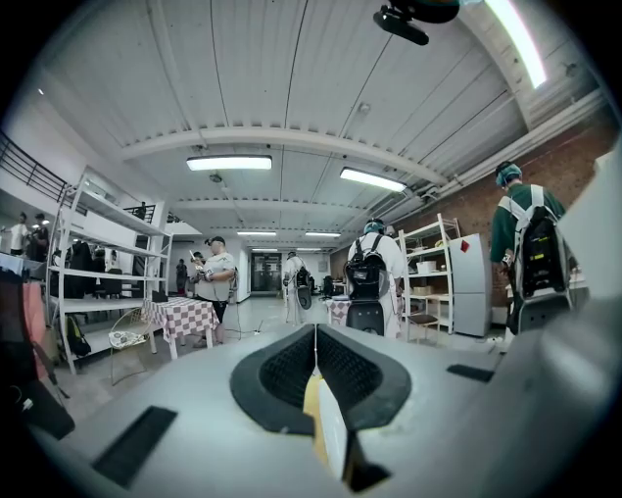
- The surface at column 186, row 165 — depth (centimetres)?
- 191 cm
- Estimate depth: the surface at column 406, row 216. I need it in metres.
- 3.55 m
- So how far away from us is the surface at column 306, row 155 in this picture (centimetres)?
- 213 cm
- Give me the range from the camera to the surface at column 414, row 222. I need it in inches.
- 130 in
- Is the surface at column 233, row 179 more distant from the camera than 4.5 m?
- no
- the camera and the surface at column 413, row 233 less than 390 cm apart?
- yes
